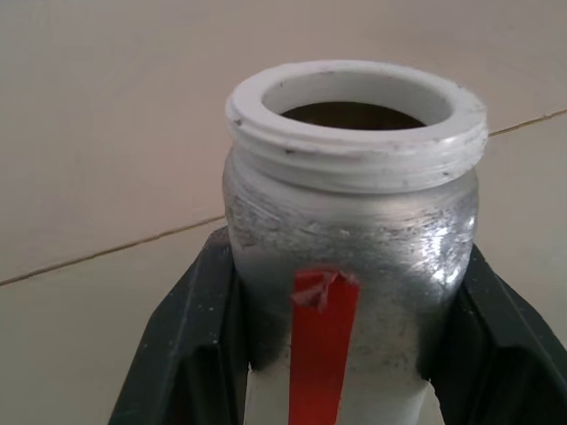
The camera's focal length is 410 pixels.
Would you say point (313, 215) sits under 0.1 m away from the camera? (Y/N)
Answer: Y
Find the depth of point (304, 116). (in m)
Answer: 0.073 m
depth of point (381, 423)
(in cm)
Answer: 7.8 cm
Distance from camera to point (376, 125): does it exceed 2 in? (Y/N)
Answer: Y
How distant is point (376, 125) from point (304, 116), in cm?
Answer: 1.3 cm
